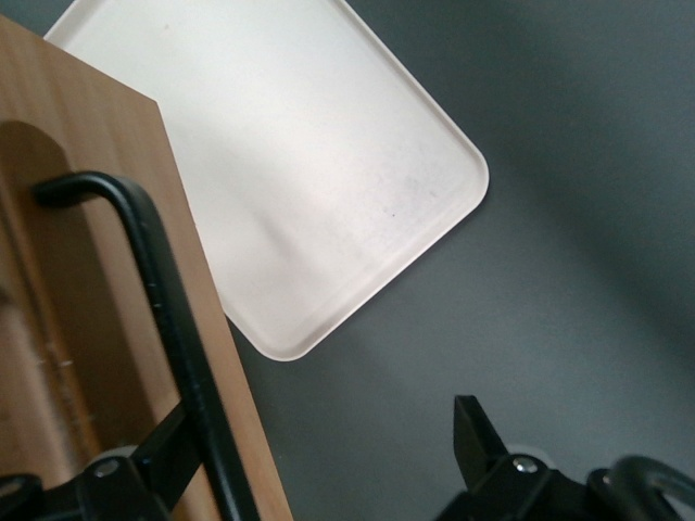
Need depth of the point at (475, 315) from the camera.
A) 377 mm
B) 692 mm
A) 377 mm
How far off is the point at (356, 288) from the point at (294, 251)?
A) 67 mm
B) 246 mm
C) 128 mm
A) 67 mm
Given the point at (49, 495) and the point at (184, 155), return the one farther from the camera.
A) the point at (184, 155)
B) the point at (49, 495)
A) the point at (184, 155)
Distance of the point at (294, 251) from the lens?
A) 388 mm
B) 836 mm
A) 388 mm
